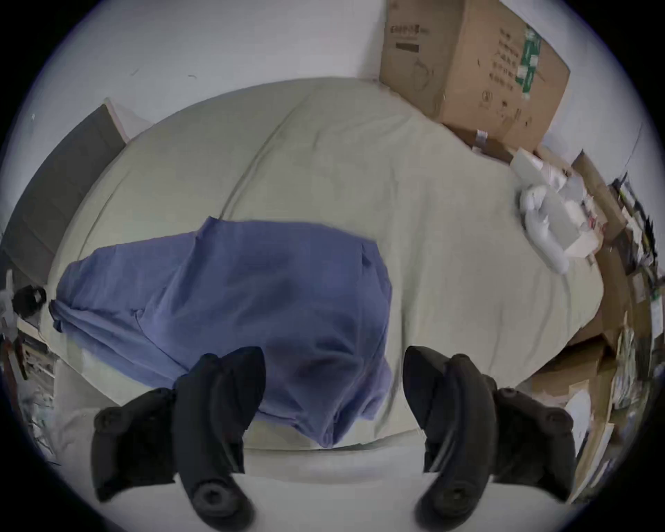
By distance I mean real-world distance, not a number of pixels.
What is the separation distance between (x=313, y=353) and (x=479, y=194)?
1.114ft

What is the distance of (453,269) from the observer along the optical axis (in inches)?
7.42

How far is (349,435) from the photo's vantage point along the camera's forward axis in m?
0.120

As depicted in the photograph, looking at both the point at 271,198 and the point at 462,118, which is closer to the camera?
the point at 271,198

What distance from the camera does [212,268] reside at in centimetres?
20.6

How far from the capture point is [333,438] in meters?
0.139

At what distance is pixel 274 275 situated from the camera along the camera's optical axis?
19.9 cm

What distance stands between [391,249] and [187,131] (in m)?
0.593

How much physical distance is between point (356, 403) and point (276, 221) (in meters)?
0.201

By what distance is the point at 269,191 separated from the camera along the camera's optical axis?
0.229 meters

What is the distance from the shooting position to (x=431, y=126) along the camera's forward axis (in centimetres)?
36.7

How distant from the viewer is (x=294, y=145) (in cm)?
28.1

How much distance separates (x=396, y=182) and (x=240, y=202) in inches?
8.08

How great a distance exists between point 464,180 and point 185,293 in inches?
17.60

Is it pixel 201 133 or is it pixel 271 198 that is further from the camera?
pixel 201 133

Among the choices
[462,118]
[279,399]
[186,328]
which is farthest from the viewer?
[462,118]

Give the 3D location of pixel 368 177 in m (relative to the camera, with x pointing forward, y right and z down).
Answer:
(0.246, 0.049, -0.120)

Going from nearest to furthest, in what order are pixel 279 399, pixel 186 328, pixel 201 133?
pixel 279 399
pixel 186 328
pixel 201 133

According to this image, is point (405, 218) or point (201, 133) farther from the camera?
point (201, 133)

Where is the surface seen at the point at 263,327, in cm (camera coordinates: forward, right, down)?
(17.4, -6.5, 5.8)

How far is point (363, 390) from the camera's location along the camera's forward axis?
156 millimetres

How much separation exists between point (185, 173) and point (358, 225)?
0.312m

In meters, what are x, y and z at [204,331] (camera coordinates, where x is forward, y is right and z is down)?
(0.176, -0.138, 0.070)
